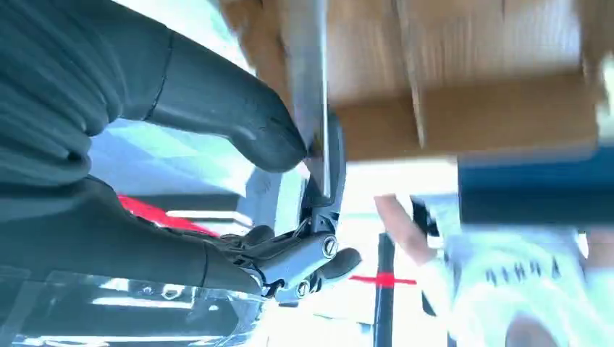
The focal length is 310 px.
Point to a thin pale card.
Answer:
(312, 87)

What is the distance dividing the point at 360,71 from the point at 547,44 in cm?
12.2

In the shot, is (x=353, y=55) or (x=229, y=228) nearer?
(x=353, y=55)

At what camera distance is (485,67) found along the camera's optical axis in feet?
0.728

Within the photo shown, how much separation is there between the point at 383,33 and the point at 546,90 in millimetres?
125

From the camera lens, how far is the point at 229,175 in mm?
2836

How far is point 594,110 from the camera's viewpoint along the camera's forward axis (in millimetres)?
210

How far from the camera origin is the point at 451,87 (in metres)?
0.243

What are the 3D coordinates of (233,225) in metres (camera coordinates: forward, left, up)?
(3.187, 0.754, -0.504)

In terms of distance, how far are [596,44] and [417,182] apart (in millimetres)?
426

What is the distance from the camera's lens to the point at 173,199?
3.594 meters

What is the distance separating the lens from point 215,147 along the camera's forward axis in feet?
7.687

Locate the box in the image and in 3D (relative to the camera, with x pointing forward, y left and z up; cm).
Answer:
(463,109), at (24.2, -12.0, 5.1)

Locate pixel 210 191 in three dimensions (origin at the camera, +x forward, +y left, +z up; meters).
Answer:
(3.371, 1.047, -0.175)

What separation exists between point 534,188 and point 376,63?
0.345 meters

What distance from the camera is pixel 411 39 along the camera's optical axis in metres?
0.213

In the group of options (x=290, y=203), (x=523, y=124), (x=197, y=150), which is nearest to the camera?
(x=523, y=124)

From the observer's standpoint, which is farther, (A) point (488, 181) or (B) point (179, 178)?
(B) point (179, 178)

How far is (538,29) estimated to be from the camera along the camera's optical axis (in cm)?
19.2
